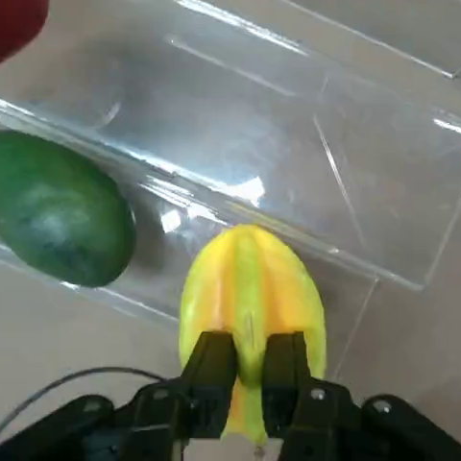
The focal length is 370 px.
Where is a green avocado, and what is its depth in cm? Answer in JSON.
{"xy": [56, 208], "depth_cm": 16.6}
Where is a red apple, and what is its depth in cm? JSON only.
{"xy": [0, 26], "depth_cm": 12.4}
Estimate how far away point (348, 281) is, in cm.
25.4
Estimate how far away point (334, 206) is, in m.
0.253
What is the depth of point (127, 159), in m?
0.247
